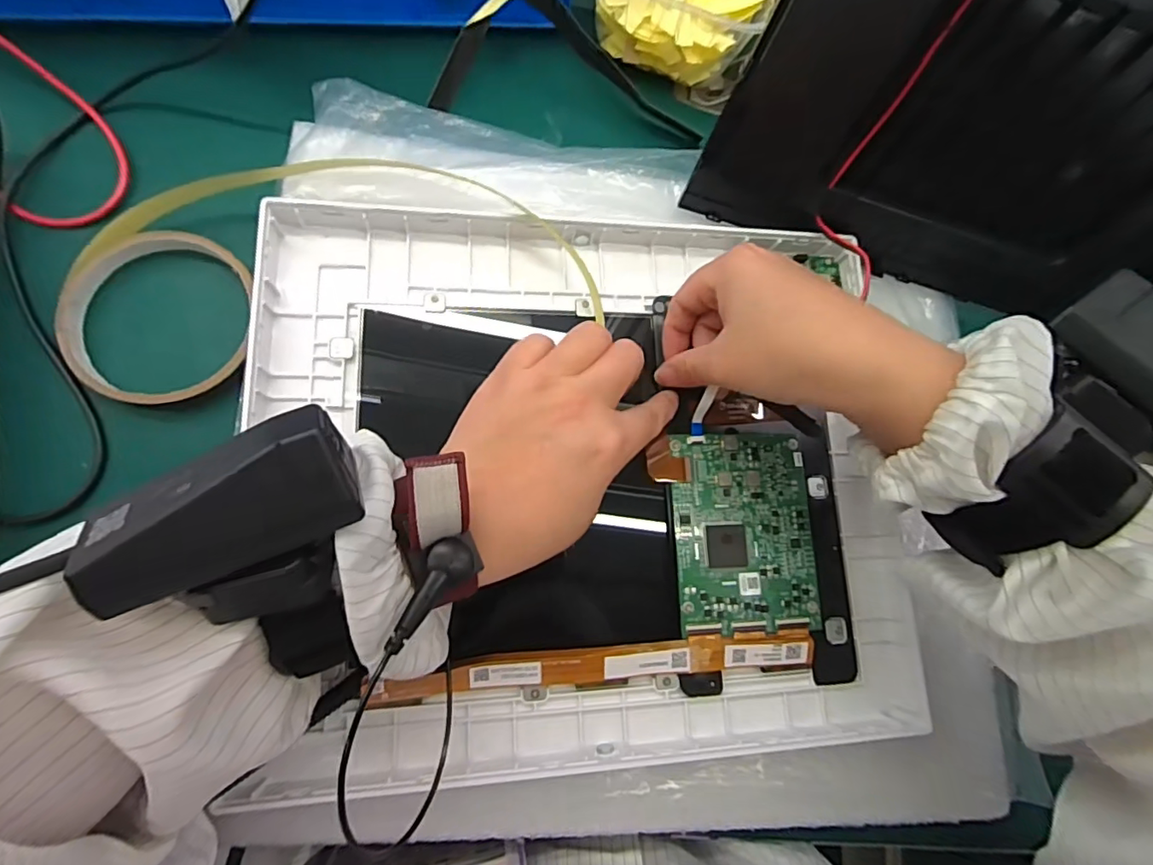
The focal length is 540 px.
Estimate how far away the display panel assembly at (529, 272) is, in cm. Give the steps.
Edges: (252, 331), (955, 331)
Physical size ~ 33.9 cm
Apparent size = 955 - 252 = 703 px
Distance from the camera = focal length * physical size / apparent size = 540 * 33.9 / 703 = 26.0 cm
